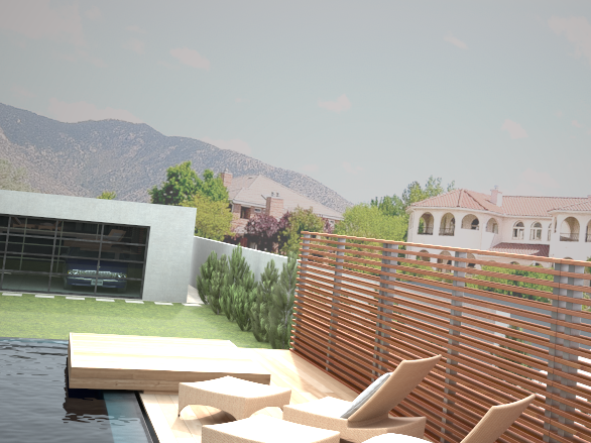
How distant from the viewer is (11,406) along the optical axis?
8333 mm

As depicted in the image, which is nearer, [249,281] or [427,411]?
[427,411]

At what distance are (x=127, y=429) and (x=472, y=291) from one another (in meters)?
3.12

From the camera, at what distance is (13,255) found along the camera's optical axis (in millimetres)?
25671

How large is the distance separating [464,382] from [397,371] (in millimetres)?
802

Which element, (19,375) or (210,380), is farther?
(19,375)

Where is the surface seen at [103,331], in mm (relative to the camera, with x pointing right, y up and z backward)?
(-3843, -2189, -18607)

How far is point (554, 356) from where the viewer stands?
627cm

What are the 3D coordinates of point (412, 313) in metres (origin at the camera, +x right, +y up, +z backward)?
(1.17, -0.91, -8.88)

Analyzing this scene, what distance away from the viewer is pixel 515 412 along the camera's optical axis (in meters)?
5.80

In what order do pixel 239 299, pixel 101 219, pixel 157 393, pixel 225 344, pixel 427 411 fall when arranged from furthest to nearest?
1. pixel 101 219
2. pixel 239 299
3. pixel 225 344
4. pixel 157 393
5. pixel 427 411

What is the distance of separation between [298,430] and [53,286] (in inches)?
795

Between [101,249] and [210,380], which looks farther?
[101,249]

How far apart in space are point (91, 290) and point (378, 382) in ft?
65.5

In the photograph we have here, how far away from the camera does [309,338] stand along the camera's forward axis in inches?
494

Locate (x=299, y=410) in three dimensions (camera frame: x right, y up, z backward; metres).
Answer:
(0.04, -1.57, -7.63)

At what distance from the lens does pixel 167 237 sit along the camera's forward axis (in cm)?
2654

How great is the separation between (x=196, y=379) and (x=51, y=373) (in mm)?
1730

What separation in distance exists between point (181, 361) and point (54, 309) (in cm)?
1299

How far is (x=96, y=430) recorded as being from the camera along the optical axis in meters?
7.66

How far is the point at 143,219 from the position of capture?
2636 cm

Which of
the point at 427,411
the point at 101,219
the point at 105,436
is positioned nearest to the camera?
the point at 105,436

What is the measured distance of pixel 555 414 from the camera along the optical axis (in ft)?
20.7
